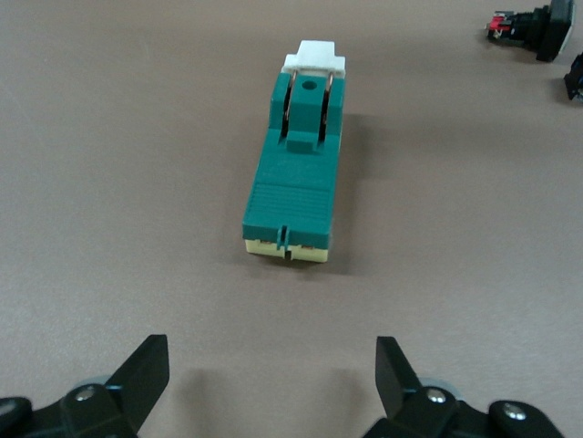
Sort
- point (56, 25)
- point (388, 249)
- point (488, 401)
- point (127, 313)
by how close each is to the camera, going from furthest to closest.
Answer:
point (56, 25)
point (388, 249)
point (127, 313)
point (488, 401)

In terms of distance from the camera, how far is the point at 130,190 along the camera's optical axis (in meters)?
0.222

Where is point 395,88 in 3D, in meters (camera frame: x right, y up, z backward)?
(0.082, 0.108, -0.284)

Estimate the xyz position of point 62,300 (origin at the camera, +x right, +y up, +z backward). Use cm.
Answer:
(-11.9, -4.0, -18.0)

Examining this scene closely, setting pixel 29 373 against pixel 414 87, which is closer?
pixel 29 373

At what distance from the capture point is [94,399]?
0.104m

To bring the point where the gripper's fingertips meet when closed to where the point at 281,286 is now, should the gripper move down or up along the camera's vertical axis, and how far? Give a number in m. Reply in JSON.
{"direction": "up", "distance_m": 0.029}

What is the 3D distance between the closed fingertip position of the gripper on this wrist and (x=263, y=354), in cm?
0.4

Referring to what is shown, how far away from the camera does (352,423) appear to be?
14.9 centimetres

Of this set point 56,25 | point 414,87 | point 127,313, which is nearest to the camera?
point 127,313

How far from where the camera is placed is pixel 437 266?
0.632ft

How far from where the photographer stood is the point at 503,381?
0.159 m

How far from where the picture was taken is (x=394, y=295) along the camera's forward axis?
0.600ft

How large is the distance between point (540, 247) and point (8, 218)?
31.2 cm

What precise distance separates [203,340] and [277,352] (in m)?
0.036

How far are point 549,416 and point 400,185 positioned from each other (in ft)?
0.450

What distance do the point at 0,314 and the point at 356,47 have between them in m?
0.322

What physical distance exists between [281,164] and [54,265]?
0.135 meters

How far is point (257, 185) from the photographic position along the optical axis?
0.186m

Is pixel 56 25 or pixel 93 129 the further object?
pixel 56 25

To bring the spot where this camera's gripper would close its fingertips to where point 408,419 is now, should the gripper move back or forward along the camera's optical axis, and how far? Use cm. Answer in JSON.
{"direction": "back", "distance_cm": 7.2}

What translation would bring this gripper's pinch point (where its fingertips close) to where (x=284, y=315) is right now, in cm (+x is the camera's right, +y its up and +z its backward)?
(0.5, 1.6, -1.2)

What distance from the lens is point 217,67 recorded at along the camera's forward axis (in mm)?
300

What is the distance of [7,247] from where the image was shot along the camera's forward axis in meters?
0.197

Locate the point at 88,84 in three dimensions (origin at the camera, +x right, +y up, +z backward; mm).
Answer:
(-167, 113, -285)

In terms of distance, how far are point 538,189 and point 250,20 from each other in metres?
0.294

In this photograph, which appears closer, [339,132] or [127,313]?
[127,313]
